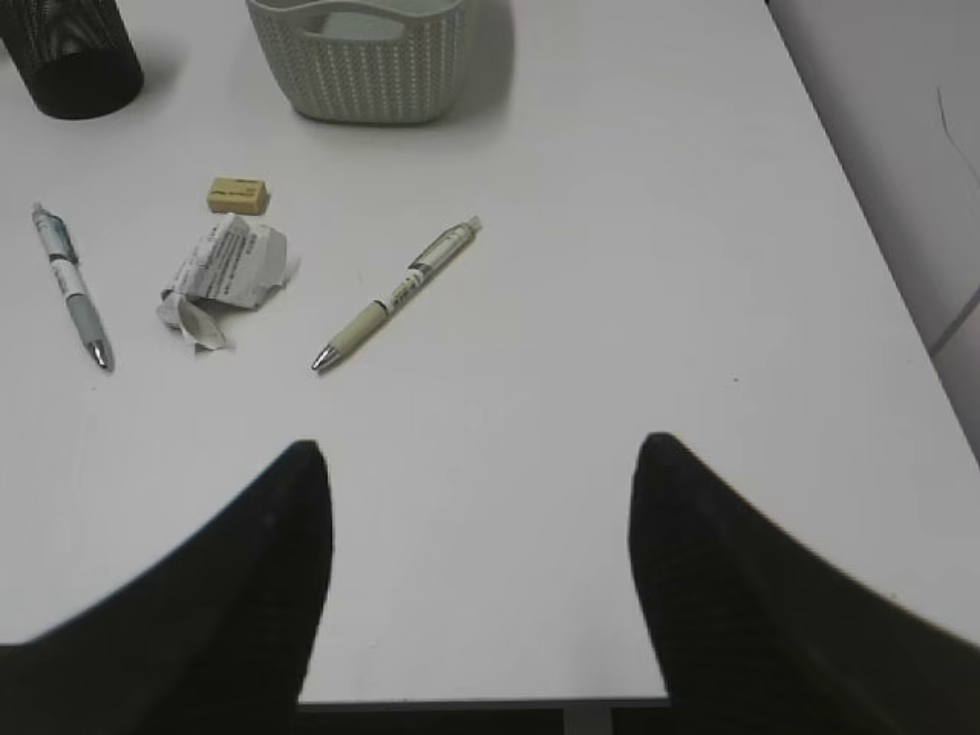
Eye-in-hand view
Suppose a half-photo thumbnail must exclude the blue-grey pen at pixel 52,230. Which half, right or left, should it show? Right
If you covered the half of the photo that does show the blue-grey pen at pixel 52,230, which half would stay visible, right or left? Right
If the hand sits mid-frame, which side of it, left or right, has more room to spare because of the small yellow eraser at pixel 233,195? Right
